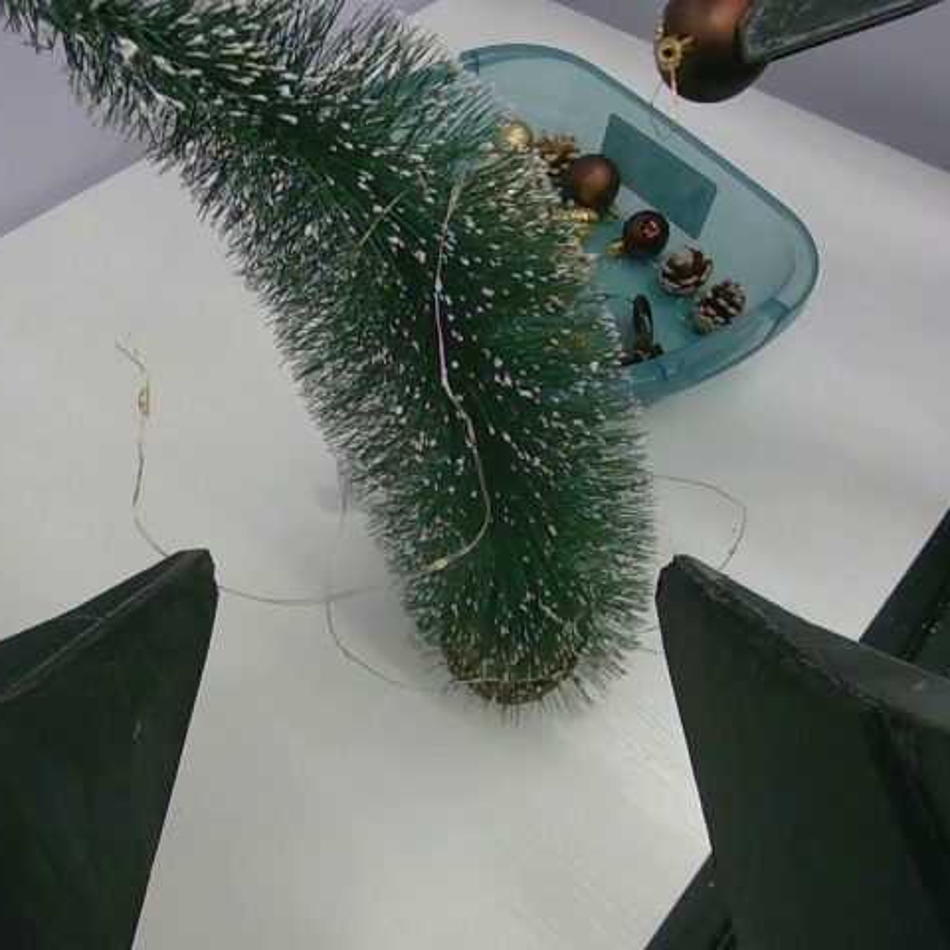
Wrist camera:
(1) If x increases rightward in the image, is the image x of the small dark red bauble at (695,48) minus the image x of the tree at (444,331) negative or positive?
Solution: positive
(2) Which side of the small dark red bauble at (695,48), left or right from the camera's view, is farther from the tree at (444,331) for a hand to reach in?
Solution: right
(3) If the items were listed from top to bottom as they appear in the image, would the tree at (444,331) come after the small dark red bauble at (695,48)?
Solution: yes
